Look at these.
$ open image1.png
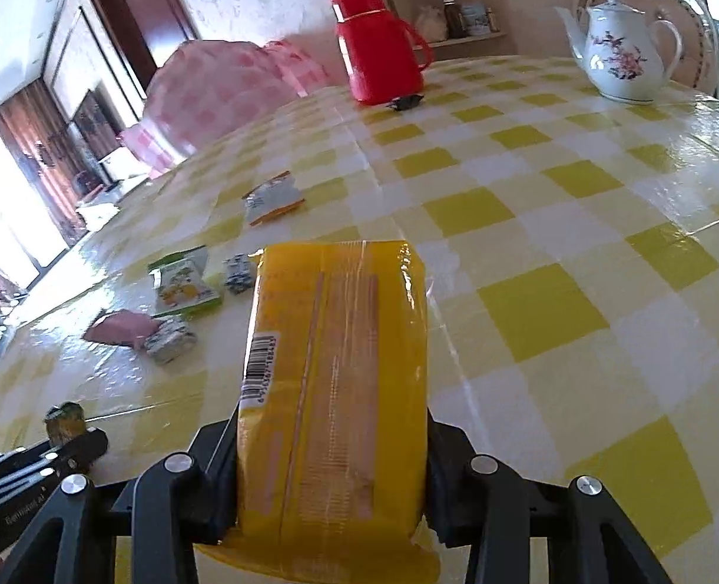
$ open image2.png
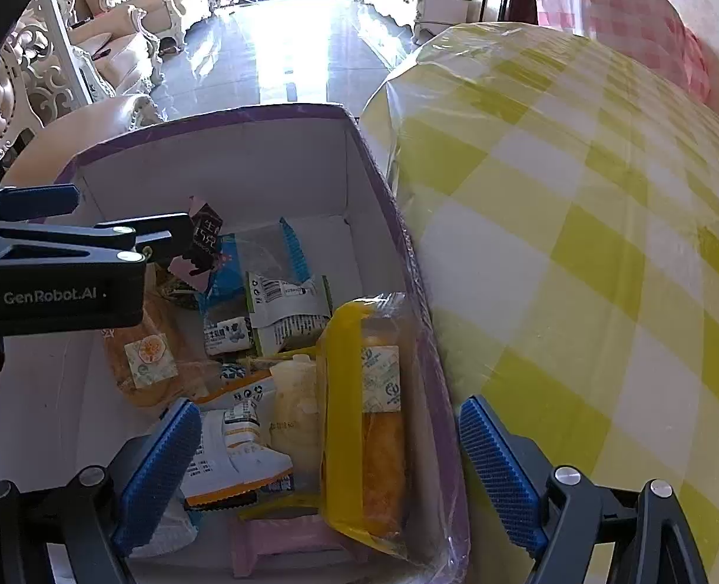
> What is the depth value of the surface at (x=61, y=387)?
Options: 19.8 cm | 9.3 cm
19.8 cm
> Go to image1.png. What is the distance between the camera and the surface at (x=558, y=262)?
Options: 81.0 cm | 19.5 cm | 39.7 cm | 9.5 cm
19.5 cm
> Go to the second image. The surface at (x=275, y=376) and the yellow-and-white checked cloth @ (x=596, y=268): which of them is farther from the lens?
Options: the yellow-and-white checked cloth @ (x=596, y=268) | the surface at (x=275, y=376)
the surface at (x=275, y=376)
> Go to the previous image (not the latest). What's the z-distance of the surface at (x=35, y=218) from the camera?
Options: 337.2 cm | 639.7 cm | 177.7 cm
337.2 cm
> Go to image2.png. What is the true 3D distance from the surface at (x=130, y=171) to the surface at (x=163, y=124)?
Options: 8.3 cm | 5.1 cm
5.1 cm
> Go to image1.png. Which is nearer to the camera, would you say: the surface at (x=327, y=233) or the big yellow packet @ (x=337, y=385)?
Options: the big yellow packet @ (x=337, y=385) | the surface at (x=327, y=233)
the big yellow packet @ (x=337, y=385)
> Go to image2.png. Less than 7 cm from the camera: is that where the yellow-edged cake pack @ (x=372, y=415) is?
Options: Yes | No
No
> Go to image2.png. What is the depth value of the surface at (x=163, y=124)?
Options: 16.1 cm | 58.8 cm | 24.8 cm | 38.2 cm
24.8 cm
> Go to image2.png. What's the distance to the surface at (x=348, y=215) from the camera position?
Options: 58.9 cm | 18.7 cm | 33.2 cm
33.2 cm
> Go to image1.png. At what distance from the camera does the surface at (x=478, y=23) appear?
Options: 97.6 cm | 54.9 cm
97.6 cm
